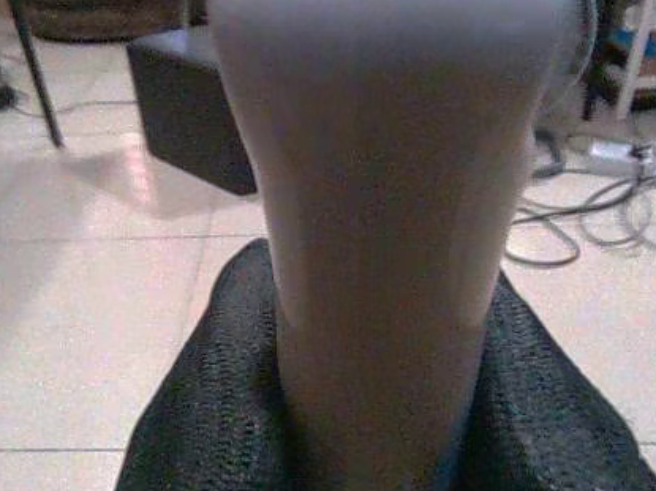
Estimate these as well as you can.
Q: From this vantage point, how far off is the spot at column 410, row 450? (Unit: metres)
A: About 0.061 metres.
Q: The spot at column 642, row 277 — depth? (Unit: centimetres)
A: About 113.7 centimetres.
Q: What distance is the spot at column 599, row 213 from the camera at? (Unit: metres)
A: About 1.292 metres.
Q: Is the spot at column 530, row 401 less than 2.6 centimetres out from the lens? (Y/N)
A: N.
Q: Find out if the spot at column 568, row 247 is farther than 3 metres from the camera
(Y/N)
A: N.
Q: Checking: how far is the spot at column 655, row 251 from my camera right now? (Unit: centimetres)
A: About 119.3 centimetres.
